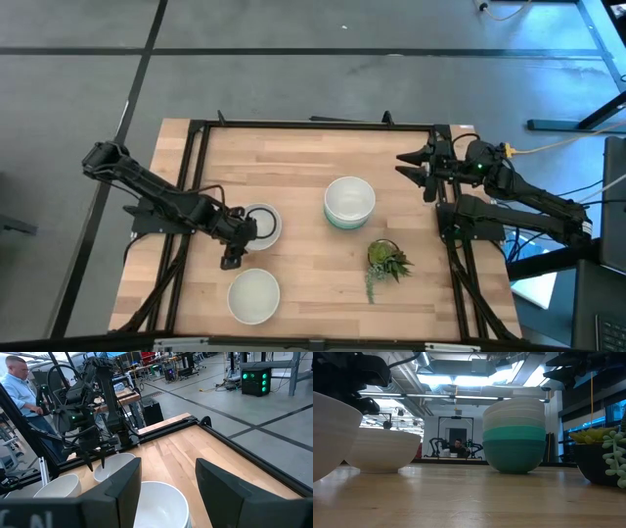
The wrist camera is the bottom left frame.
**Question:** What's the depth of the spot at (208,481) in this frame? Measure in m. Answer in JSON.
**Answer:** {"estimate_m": 0.091}

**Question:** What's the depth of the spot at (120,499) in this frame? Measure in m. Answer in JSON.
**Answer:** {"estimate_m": 0.062}

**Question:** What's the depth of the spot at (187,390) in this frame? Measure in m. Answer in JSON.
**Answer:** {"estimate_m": 4.544}

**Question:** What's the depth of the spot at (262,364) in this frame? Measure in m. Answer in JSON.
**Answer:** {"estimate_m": 2.739}

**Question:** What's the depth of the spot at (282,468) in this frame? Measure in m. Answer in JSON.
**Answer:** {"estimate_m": 1.434}

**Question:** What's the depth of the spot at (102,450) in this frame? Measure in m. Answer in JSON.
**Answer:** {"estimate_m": 0.540}

